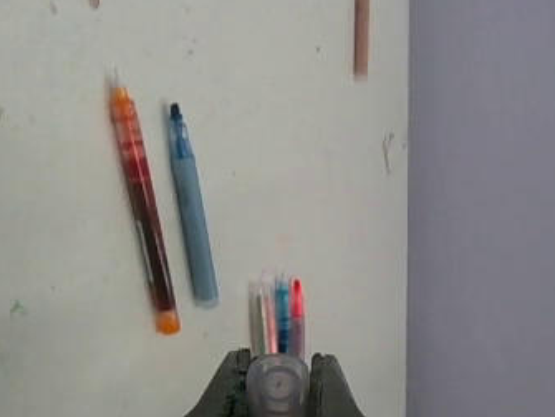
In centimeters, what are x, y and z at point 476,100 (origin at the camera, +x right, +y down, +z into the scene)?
(23.7, -12.9, 76.1)

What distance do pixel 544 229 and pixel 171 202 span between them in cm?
55.5

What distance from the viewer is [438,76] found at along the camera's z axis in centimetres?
77.8

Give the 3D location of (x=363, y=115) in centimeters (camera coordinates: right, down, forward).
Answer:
(7.9, -8.5, 59.3)

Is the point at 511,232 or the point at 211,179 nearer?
the point at 211,179

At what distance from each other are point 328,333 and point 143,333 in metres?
0.25

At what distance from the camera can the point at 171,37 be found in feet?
1.04

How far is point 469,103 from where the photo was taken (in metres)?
0.77

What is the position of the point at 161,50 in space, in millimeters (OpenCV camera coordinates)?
(-53, -73, 310)

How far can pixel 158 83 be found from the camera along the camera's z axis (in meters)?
0.31

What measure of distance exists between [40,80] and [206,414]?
17.8cm

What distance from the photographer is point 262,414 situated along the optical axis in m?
0.12

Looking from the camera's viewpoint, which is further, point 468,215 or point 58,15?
point 468,215

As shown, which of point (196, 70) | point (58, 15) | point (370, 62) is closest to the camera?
point (58, 15)

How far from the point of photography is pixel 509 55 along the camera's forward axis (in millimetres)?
743

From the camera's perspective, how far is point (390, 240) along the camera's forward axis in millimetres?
683

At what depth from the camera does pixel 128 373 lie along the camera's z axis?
0.29 meters

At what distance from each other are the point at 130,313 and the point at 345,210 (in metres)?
0.29

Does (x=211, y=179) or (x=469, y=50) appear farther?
(x=469, y=50)

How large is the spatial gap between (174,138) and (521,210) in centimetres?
54.9

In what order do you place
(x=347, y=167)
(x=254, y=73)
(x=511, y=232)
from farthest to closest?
(x=511, y=232)
(x=347, y=167)
(x=254, y=73)

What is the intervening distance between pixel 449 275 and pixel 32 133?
0.63m

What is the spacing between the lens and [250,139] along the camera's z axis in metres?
0.39
